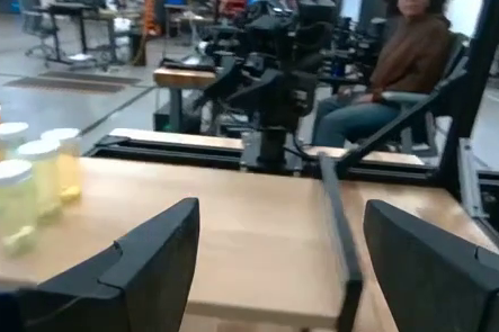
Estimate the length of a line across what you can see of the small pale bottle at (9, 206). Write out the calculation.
Actual size ≈ 6.8 cm
Edge pixels: (4, 161), (16, 253)
Size in the image = √((16 - 4)² + (253 - 161)²) = 93 px
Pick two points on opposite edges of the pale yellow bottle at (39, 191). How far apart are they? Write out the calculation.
Actual size ≈ 6.7 cm
Edge pixels: (37, 141), (41, 223)
Size in the image = √((41 - 37)² + (223 - 141)²) = 82 px
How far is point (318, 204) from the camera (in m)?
0.357
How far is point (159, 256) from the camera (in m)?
0.071
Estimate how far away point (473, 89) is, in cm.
66.6
